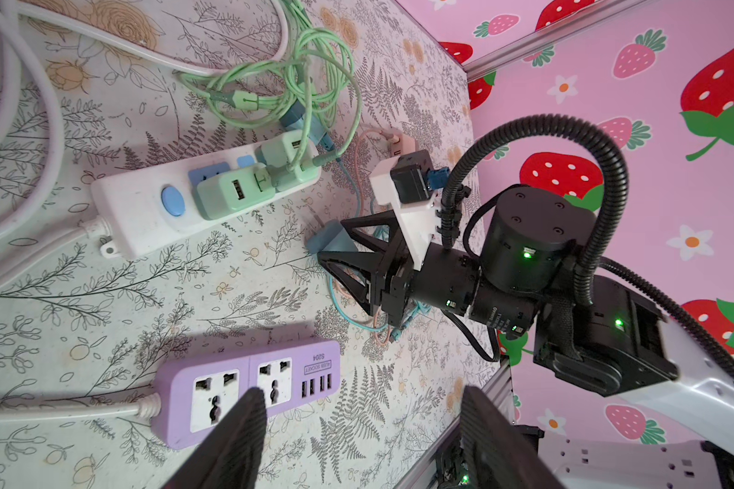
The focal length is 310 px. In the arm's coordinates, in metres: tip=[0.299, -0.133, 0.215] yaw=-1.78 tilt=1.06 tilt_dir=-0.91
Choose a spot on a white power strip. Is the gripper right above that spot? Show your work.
White power strip: at (130, 193)
Going straight down, the gripper lands at: (157, 348)
Error right in the picture ≈ -0.038 m
Error up in the picture ≈ 0.093 m
Picture right, in the arm's axes = (cos(yaw), sin(yaw)) = (cos(-1.78), sin(-1.78)) = (-0.208, -0.978)
Picture up, in the arm's axes = (-sin(yaw), cos(yaw)) = (0.978, -0.208)
Move = error right × picture right + error up × picture up = -0.038 × (-0.208, -0.978) + 0.093 × (0.978, -0.208) = (0.099, 0.018) m
New position = tip + move = (0.299, -0.133) + (0.099, 0.018) = (0.398, -0.115) m
Distance to move = √(0.099² + 0.018²) = 0.101 m
Lined up (within 0.02 m)? 0.101 ≥ 0.02, so no
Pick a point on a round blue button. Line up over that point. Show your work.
Round blue button: at (173, 201)
Going straight down, the gripper lands at: (157, 348)
Error right in the picture ≈ -0.014 m (as if seen from straight overhead; perspective puts the point's pixel right of the landing spot)
Error up in the picture ≈ 0.093 m
Picture right, in the arm's axes = (cos(yaw), sin(yaw)) = (cos(-1.78), sin(-1.78)) = (-0.208, -0.978)
Picture up, in the arm's axes = (-sin(yaw), cos(yaw)) = (0.978, -0.208)
Move = error right × picture right + error up × picture up = -0.014 × (-0.208, -0.978) + 0.093 × (0.978, -0.208) = (0.094, -0.006) m
New position = tip + move = (0.299, -0.133) + (0.094, -0.006) = (0.393, -0.139) m
Distance to move = √(0.094² + (-0.006)²) = 0.094 m
Lined up to begin with (within 0.02 m)? 0.094 ≥ 0.02, so no
